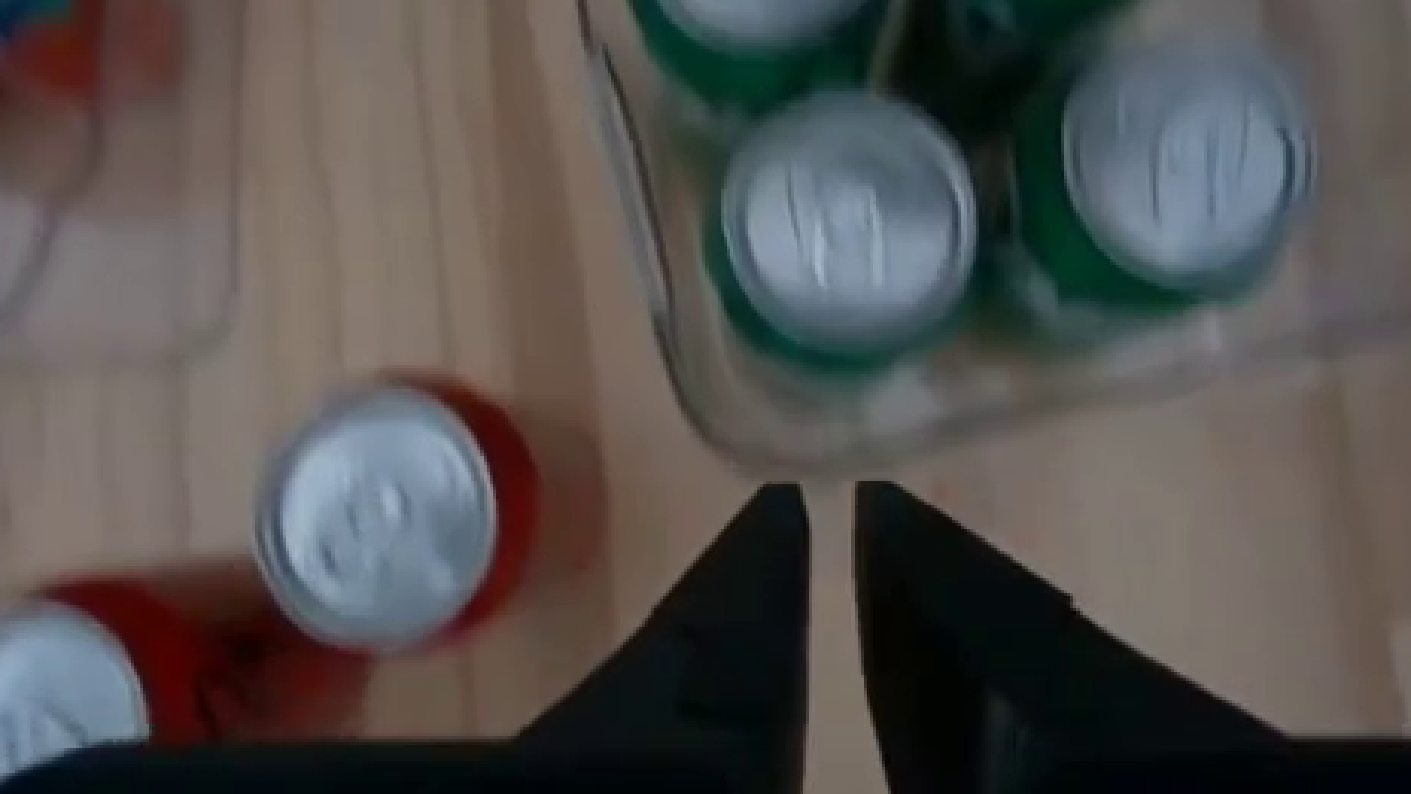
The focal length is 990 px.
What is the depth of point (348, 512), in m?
0.207
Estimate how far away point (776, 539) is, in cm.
8.8
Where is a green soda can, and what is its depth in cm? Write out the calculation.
Location: (1163, 150)
Edges: (1107, 59), (1186, 308)
Span in pixels = √((1186 − 1107)² + (308 − 59)²) = 261 px
Physical span ≈ 5.7 cm
Distance from the camera = focal length × physical span ÷ span in pixels = 990 × 5.7 ÷ 261 = 21.6 cm
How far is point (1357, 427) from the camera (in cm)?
32.1
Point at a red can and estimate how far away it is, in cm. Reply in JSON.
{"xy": [162, 661], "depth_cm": 21.3}
